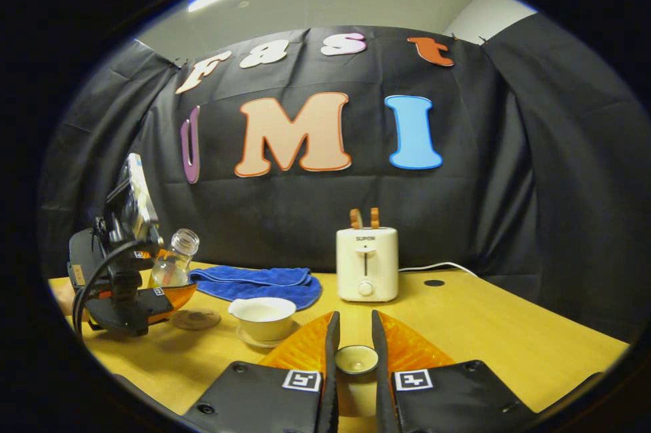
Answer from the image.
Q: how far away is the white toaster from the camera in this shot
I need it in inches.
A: Close to 16.8 inches.
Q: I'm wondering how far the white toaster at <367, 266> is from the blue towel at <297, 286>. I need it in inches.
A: 8.1 inches
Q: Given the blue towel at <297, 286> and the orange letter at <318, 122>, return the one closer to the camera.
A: The blue towel, it seems.
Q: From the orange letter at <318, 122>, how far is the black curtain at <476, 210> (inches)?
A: It comes to 24.6 inches.
